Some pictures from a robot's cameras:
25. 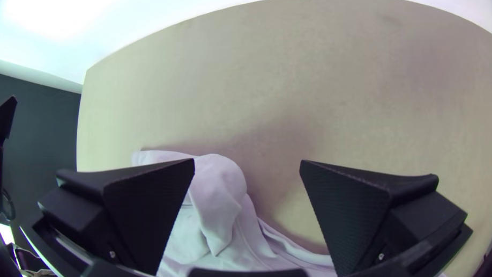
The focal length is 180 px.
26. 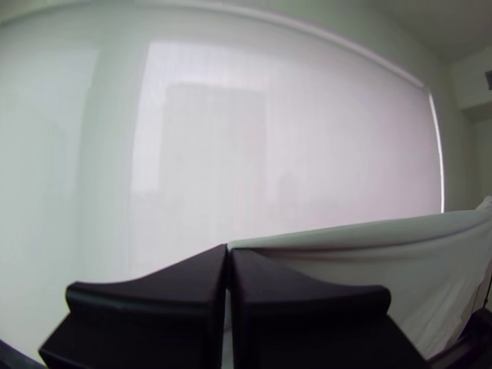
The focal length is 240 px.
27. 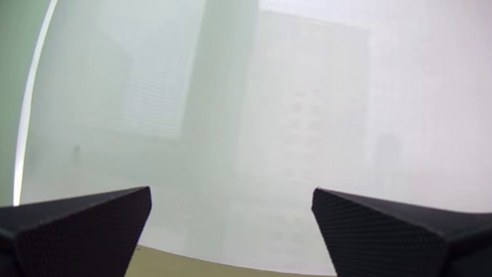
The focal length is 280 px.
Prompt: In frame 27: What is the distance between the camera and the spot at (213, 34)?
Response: 0.608 m

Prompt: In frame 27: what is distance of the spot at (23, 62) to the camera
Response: 0.613 m

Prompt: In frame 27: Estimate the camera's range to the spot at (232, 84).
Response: 0.601 m

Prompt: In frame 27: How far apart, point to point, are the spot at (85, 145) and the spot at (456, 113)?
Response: 0.957 m

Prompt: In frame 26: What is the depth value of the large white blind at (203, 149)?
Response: 0.489 m

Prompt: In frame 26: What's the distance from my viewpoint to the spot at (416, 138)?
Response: 0.685 m

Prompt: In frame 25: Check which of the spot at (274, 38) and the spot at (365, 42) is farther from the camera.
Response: The spot at (274, 38)

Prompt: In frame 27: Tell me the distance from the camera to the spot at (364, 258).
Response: 0.072 m

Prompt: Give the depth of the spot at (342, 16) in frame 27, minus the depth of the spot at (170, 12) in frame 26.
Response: 0.141 m

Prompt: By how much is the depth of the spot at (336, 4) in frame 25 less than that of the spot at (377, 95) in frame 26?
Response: 0.477 m

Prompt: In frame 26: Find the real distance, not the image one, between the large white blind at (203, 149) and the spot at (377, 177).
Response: 0.490 m

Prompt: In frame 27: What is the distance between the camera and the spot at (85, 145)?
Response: 0.597 m

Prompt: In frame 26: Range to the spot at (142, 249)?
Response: 0.447 m

